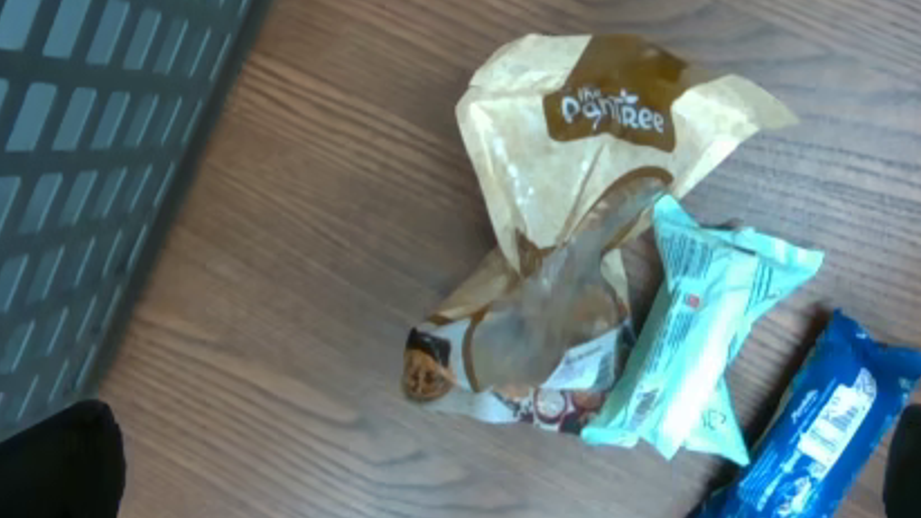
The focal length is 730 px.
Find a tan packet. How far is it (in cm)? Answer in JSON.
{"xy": [599, 126], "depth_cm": 31.2}
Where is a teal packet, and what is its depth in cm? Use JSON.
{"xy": [733, 267], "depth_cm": 33.4}
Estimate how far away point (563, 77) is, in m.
0.296
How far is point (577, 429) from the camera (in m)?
0.349
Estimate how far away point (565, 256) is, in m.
0.310
